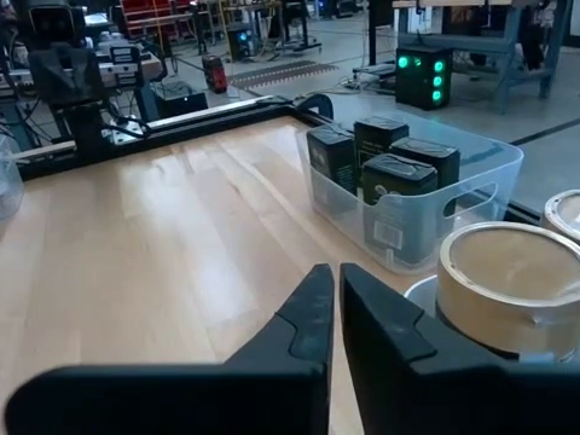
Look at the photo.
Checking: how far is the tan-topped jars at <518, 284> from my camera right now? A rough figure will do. about 6 inches
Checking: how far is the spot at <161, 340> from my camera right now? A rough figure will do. about 12 inches
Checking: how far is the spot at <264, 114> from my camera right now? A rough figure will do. about 31 inches
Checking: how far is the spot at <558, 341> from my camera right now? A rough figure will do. about 6 inches
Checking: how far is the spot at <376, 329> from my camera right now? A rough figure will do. about 3 inches
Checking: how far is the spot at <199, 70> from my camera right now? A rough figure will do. about 179 inches
